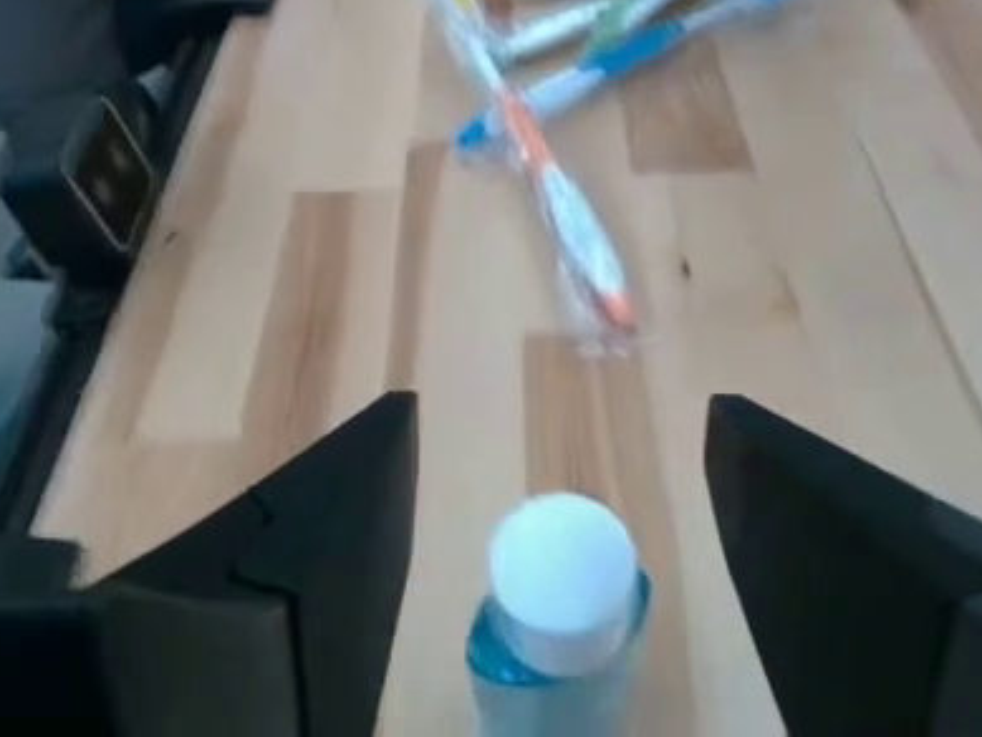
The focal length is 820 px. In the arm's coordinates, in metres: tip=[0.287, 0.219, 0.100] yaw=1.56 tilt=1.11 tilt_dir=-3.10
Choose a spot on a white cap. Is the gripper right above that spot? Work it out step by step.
White cap: pixel (561, 543)
Spot straight below the gripper: (568, 519)
Gap right in the image ≈ -0.002 m
Gap up in the image ≈ -0.004 m
Image right, in the arm's axes = (cos(yaw), sin(yaw)) = (cos(1.56), sin(1.56)) = (0.011, 1.000)
Image up, in the arm's axes = (-sin(yaw), cos(yaw)) = (-1.000, 0.011)
Move = gap right × image right + gap up × image up = -0.002 × (0.011, 1.000) + (-0.004) × (-1.000, 0.011) = (0.004, -0.002) m
Goal = tip + move = (0.287, 0.219) + (0.004, -0.002) = (0.291, 0.217) m
Length of the move = √(0.004² + (-0.002)²) = 0.004 m
Lined up (within 0.02 m)? 0.004 < 0.02, so yes
